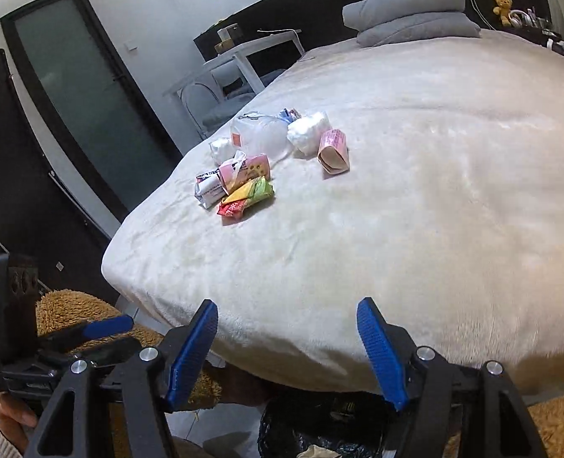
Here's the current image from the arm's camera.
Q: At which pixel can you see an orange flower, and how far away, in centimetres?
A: Not in frame.
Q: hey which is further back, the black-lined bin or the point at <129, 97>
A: The point at <129, 97>.
